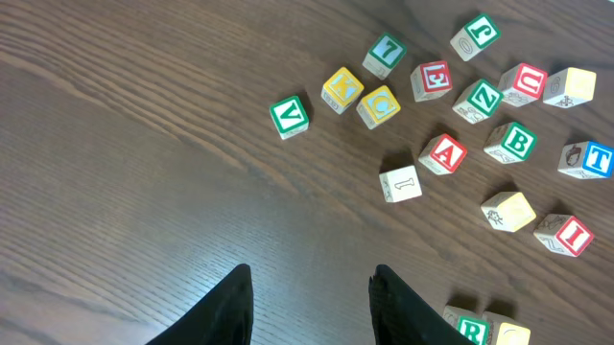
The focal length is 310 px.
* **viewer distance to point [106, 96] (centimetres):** 32.7
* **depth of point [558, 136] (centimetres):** 34.2
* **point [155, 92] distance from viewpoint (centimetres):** 32.9
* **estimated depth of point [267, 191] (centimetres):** 32.5
